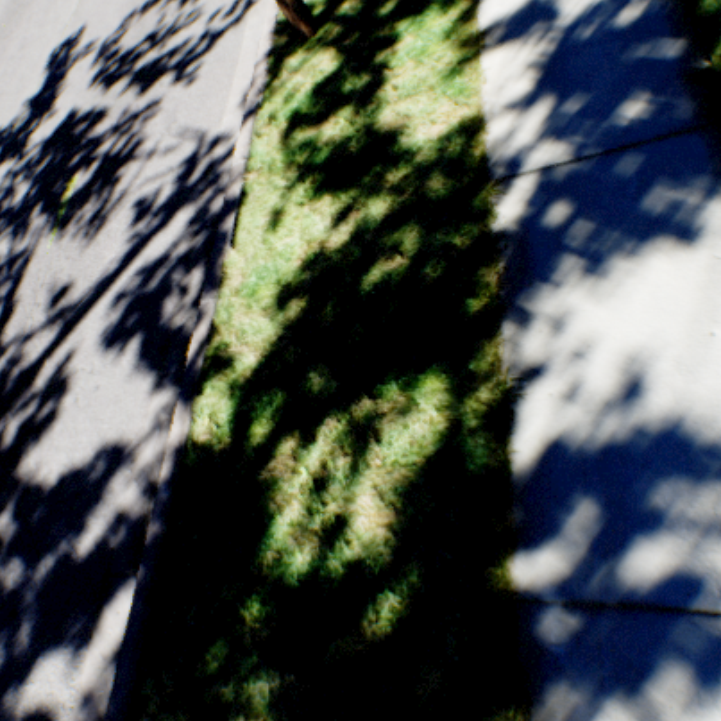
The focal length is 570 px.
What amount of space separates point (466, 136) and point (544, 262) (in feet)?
3.70

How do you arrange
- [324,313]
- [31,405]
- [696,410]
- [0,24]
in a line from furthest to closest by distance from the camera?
[0,24] > [31,405] > [324,313] > [696,410]

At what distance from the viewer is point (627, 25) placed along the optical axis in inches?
135

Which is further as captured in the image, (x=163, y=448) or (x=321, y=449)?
(x=163, y=448)

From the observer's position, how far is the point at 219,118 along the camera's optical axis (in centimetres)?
526

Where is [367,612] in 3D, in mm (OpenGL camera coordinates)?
(22, -1119, -2665)

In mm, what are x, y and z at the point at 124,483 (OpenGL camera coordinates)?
(-1591, -817, -3796)

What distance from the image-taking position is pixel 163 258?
15.4ft

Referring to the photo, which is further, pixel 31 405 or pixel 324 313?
pixel 31 405

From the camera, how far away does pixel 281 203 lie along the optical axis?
4.13m

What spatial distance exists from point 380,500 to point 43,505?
267cm

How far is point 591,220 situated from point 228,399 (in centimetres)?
230

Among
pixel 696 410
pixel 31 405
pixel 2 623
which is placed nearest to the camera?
pixel 696 410

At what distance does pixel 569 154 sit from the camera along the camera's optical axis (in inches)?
127

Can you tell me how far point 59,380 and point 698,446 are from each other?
4.41 meters

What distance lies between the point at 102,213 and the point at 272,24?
252 cm

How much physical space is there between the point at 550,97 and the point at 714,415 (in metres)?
2.11

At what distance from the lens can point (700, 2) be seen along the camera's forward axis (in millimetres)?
3268

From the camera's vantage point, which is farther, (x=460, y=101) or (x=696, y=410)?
(x=460, y=101)

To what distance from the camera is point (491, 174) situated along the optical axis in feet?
11.2

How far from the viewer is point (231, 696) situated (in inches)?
109

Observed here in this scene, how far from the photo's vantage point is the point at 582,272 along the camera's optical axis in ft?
9.53

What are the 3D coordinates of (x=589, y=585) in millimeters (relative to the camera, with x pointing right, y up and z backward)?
(875, -861, -2359)
